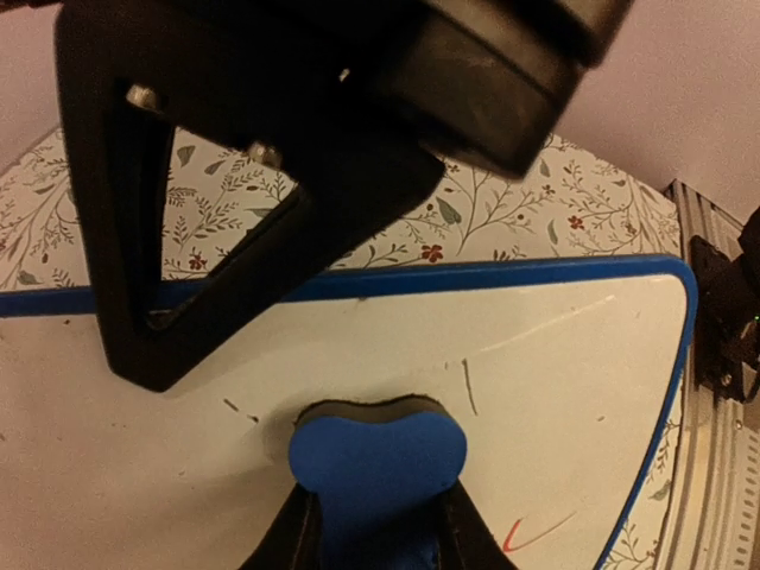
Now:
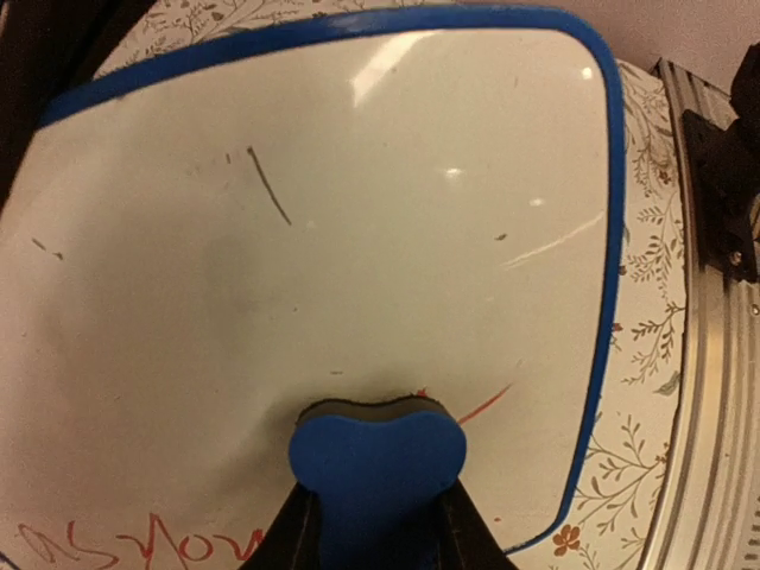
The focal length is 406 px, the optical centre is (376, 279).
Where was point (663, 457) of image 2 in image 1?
[652, 552]
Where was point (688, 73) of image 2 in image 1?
[697, 194]
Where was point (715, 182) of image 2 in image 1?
[714, 308]
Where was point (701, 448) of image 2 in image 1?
[684, 544]
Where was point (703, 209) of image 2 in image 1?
[702, 334]
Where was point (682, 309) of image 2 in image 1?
[677, 426]
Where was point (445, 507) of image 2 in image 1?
on the gripper
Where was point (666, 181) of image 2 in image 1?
hidden
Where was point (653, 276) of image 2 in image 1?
hidden
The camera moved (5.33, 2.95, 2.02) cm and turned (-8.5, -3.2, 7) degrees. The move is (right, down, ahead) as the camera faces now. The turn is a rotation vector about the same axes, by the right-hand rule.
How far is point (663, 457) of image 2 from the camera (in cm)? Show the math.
Same point in image 1: (652, 552)
Lens distortion: too large to triangulate
Depth ≈ 19.3 cm
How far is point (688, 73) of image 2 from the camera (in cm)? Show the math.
Same point in image 1: (697, 194)
Lens distortion: too large to triangulate
Depth ≈ 37.5 cm
